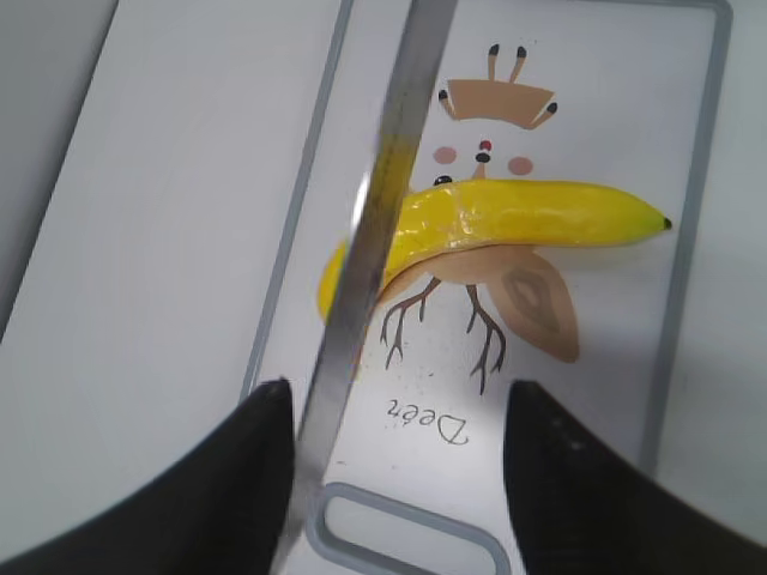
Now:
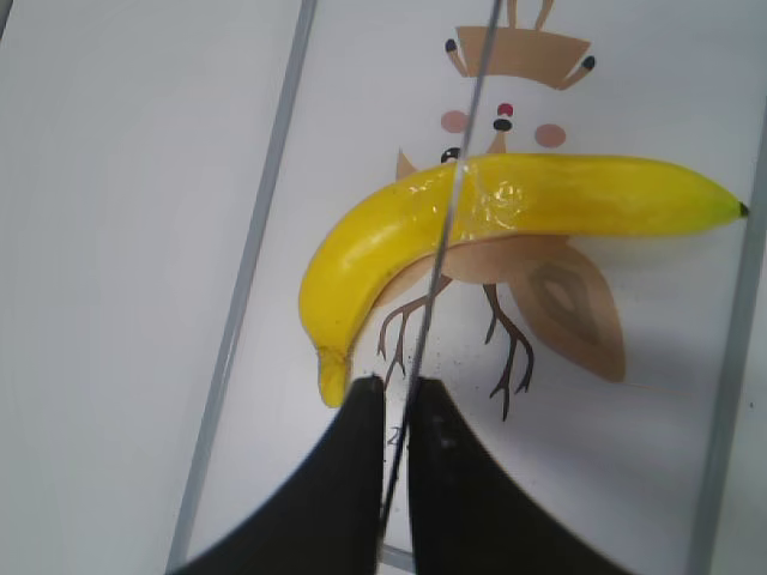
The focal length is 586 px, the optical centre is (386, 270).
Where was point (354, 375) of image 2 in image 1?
[361, 358]
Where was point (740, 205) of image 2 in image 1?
[664, 220]
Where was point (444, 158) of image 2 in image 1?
[435, 183]
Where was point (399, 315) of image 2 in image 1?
[398, 310]
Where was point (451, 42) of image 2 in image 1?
[443, 92]
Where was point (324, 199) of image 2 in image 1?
[340, 217]
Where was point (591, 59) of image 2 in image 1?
[554, 105]
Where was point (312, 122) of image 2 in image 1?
[331, 157]
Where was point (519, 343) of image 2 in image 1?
[494, 332]
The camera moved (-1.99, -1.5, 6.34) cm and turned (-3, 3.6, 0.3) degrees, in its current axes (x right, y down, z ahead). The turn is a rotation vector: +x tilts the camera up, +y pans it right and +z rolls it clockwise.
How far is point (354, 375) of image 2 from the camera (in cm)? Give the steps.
Match in image 1: (361, 358)
Lens distortion: small
With the camera's turn undone = (361, 358) rotated by (3, -3.6, -0.3) degrees = (325, 327)
Parallax in y = 327 - 375 = -48 px
Pixels from centre = 327 - 270 = 57 px
Depth = (focal length × move down - pixels from centre × move ahead) / parallax = (586 × (-1.5) - 57 × 6.34) / (-48) = (-879 - 361.38) / (-48) = -1240.38 / (-48) = 25.8 cm
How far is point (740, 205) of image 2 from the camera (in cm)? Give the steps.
Match in image 1: (664, 220)
Lens distortion: small
With the camera's turn undone = (664, 220) rotated by (3, -3.6, -0.3) degrees = (621, 189)
Parallax in x = 621 - 740 = -119 px
Pixels from centre = 621 - 386 = 235 px
Depth = (focal length × move right - pixels from centre × move ahead) / parallax = (586 × (-1.99) - 235 × 6.34) / (-119) = (-1166.14 - 1489.9) / (-119) = -2656.04 / (-119) = 22.3 cm
